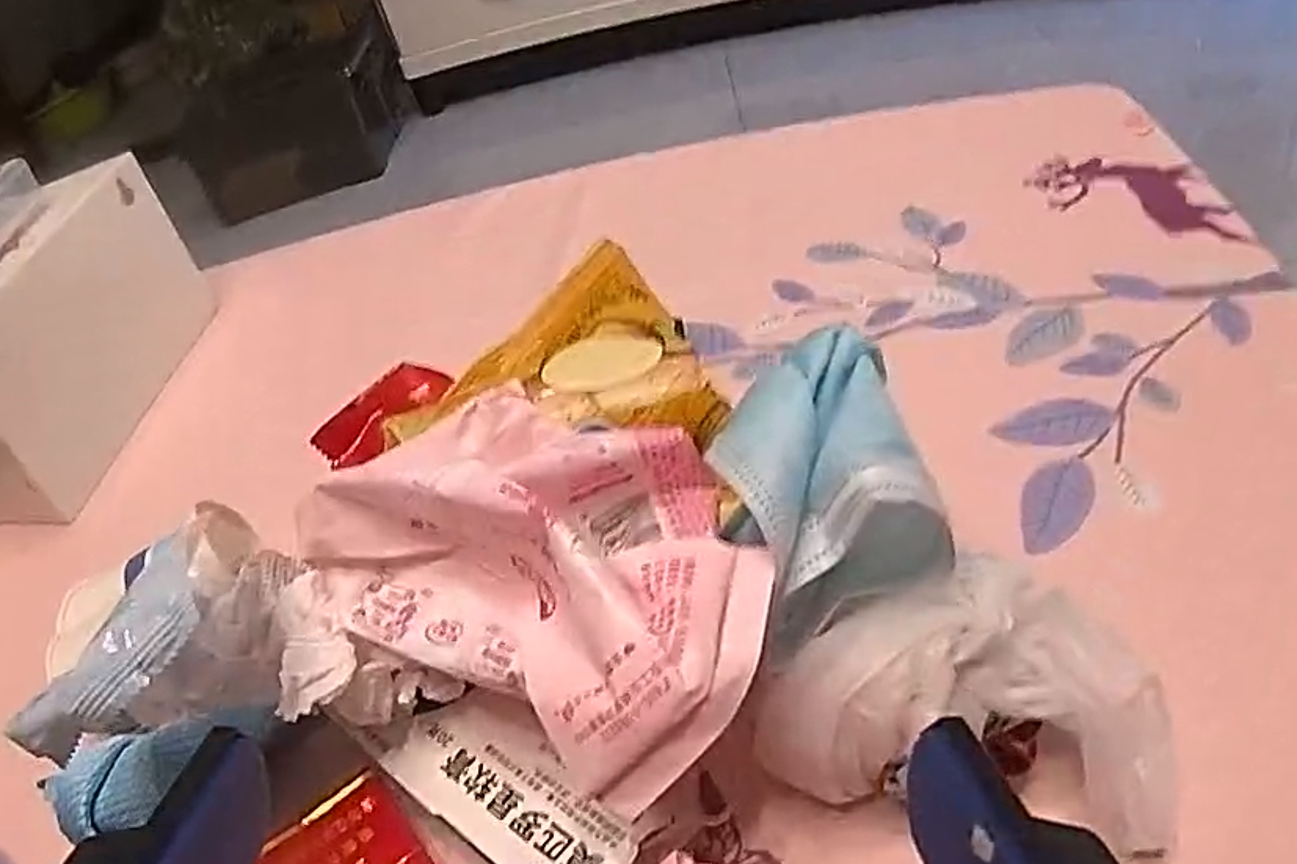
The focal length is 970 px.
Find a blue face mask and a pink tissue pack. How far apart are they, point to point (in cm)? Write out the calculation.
Blue face mask: pixel (842, 466), depth ≈ 21.6 cm
Pink tissue pack: pixel (588, 593), depth ≈ 20.9 cm
Offset in the image plane ≈ 6.4 cm
Depth offset = 21.6 - 20.9 = 0.7 cm
Total distance = √(offset in the image plane² + depth offset²) = √(6.4² + 0.7²) = 6.4 cm
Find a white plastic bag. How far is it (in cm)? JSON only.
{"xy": [949, 687], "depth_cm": 21.4}
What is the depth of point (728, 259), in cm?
45.4
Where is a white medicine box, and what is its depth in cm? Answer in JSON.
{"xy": [529, 827], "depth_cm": 24.9}
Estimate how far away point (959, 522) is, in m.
0.309
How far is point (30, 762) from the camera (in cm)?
34.3
